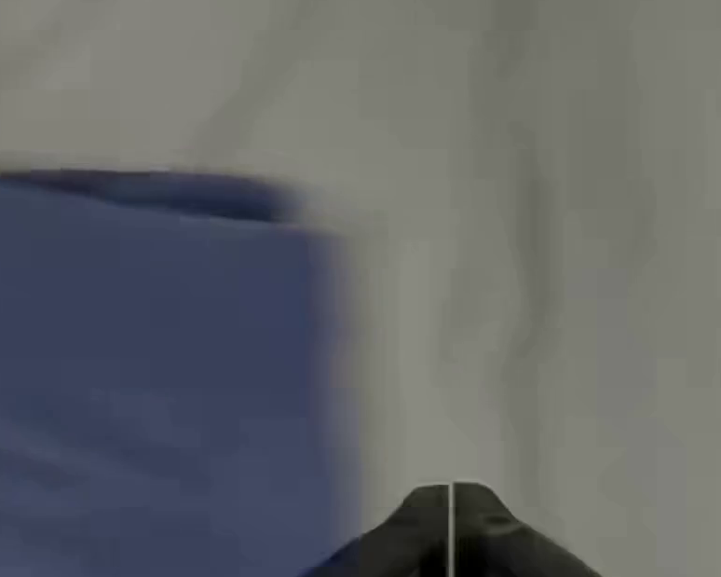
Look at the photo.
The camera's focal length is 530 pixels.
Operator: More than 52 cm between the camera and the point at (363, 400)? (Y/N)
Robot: N
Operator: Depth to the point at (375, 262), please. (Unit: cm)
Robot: 22.7 cm
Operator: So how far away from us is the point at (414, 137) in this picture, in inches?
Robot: 9.8 in
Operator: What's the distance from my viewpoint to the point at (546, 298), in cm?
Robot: 26.0 cm
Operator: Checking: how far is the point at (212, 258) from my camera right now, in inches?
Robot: 8.1 in
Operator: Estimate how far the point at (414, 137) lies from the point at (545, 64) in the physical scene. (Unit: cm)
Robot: 12.7 cm
